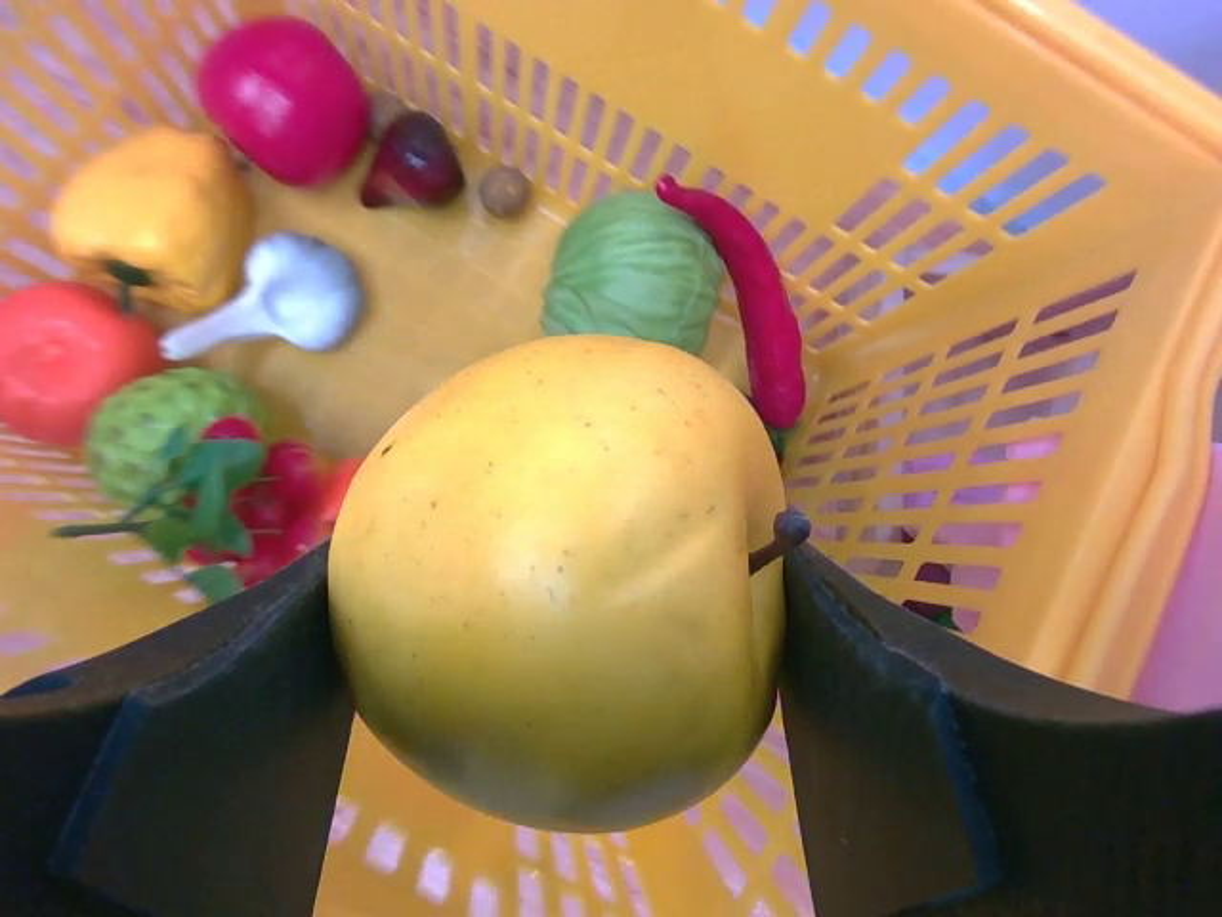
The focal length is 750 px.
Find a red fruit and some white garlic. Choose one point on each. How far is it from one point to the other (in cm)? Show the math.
Red fruit: pixel (283, 96), depth ~ 35.0 cm
White garlic: pixel (287, 297), depth ~ 38.3 cm
Offset in the image plane ~ 9.0 cm
Depth offset = 38.3 - 35.0 = 3.3 cm
Straight-line distance = sqrt(offset in the image plane**2 + depth offset**2) = sqrt(9.0**2 + 3.3**2) = 9.6 cm
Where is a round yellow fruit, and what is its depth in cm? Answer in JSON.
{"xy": [535, 497], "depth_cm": 9.9}
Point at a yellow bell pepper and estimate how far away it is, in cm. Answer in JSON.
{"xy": [153, 211], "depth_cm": 33.5}
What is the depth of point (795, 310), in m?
0.397
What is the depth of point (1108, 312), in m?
0.240
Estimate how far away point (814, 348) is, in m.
0.421
